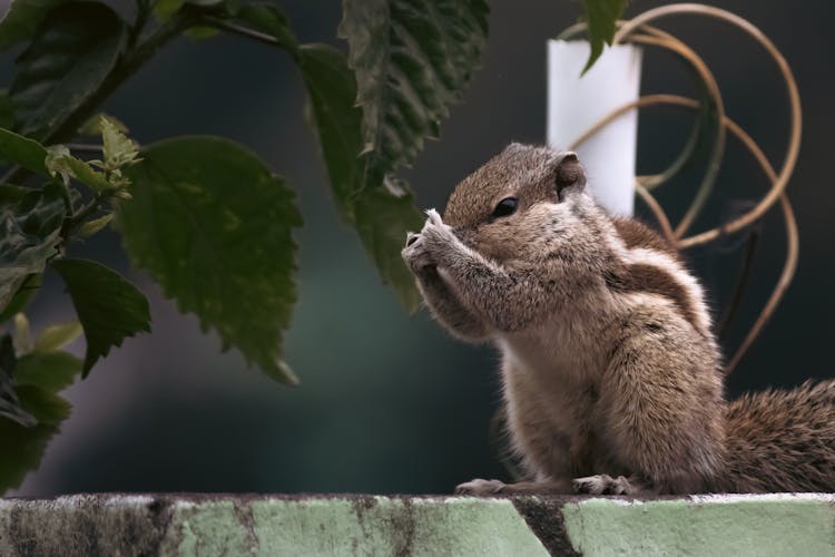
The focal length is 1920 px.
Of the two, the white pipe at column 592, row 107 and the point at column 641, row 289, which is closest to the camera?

Between the white pipe at column 592, row 107 and the point at column 641, row 289, the one closer to the camera is the point at column 641, row 289.

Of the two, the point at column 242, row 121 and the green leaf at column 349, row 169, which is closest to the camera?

Between the point at column 242, row 121 and the green leaf at column 349, row 169, the one closer to the camera is the green leaf at column 349, row 169.

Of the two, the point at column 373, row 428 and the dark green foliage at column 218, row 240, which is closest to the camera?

Between the point at column 373, row 428 and the dark green foliage at column 218, row 240, the one closer to the camera is the dark green foliage at column 218, row 240.

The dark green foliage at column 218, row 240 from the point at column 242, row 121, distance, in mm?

The real-world distance between the dark green foliage at column 218, row 240 and the point at column 242, row 121 is approximately 413 millimeters.

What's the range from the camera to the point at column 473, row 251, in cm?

The point at column 473, row 251 has a depth from the camera of 50.9 centimeters.

